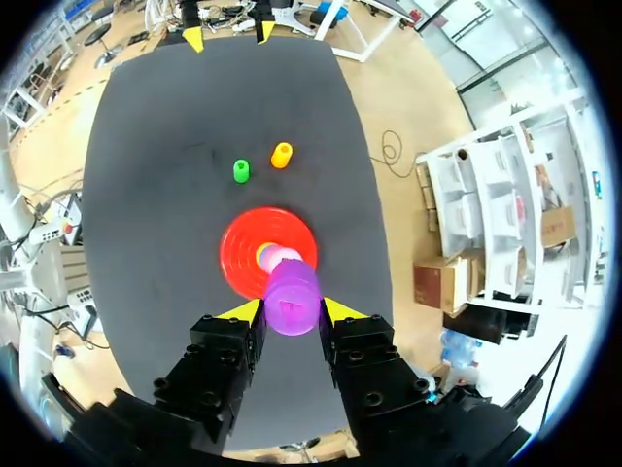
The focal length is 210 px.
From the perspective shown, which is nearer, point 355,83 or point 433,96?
point 355,83

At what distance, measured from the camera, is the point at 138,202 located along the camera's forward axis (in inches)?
12.15

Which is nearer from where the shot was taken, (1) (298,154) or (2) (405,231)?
(1) (298,154)

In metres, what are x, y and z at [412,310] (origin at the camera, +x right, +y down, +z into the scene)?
(0.875, 0.647, 1.333)

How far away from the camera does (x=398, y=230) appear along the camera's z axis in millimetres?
1317

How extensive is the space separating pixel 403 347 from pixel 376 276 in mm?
1421

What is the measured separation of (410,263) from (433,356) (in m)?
1.139

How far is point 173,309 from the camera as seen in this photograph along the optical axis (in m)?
0.317

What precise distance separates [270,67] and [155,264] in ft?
1.643

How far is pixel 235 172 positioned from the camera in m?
0.319

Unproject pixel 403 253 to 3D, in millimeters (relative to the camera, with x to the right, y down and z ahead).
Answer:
(736, 183, 1321)

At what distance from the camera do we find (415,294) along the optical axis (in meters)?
1.327

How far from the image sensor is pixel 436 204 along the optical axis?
135.7cm

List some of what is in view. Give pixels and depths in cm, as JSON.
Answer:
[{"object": "purple cylinder", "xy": [292, 299], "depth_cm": 11.1}]

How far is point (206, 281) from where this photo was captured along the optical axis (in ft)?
1.106

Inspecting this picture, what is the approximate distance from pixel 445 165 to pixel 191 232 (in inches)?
67.64

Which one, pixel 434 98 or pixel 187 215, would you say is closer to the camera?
pixel 187 215

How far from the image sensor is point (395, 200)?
132.2 centimetres
